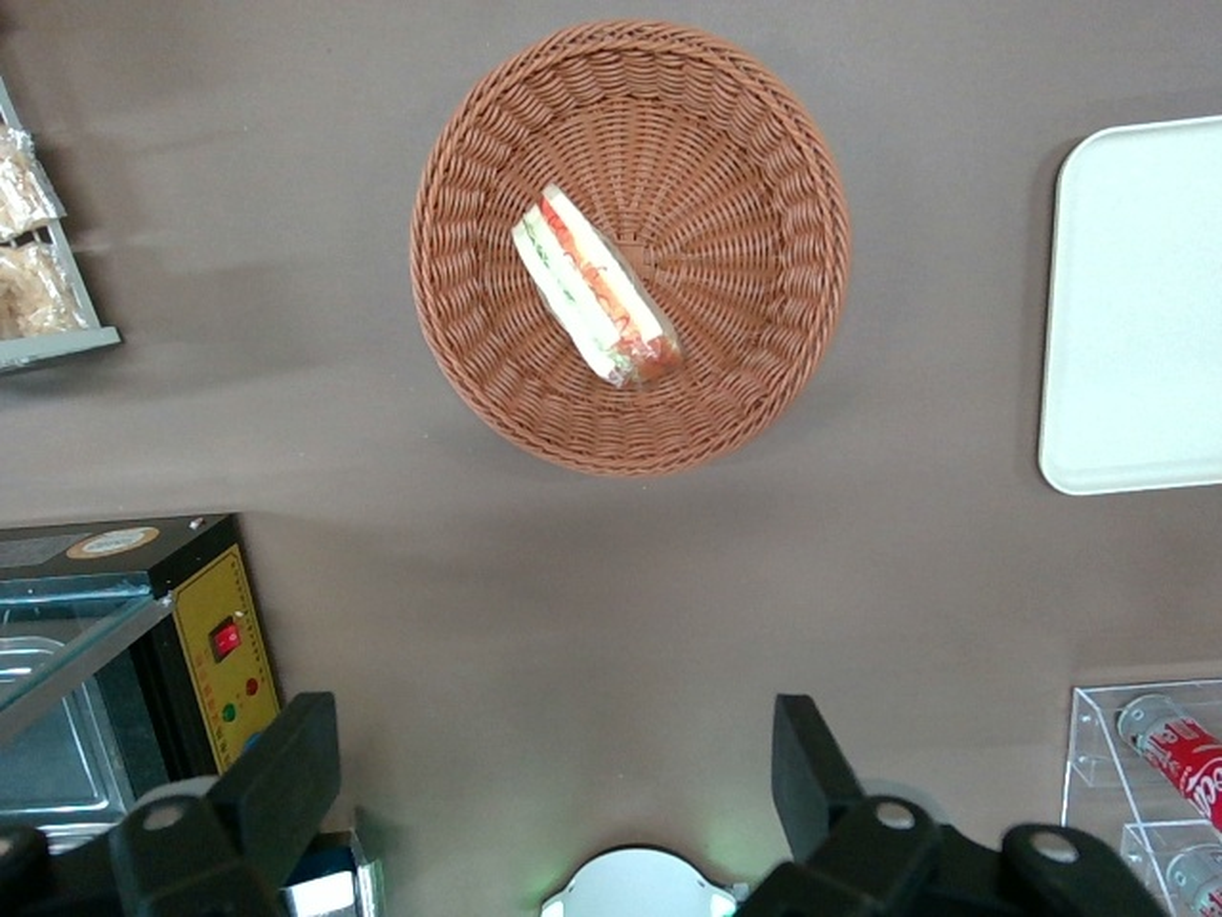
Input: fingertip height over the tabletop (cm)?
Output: 42.3
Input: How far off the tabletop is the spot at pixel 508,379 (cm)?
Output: 2.4
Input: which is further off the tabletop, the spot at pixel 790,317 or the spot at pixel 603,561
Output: spot at pixel 790,317
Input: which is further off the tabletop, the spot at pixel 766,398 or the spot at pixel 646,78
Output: spot at pixel 766,398
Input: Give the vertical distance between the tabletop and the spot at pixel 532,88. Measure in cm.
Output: 3.6
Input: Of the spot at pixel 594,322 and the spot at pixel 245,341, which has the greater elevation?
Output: spot at pixel 594,322
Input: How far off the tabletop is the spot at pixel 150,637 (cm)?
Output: 13.2
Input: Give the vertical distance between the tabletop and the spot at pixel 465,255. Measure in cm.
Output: 2.0
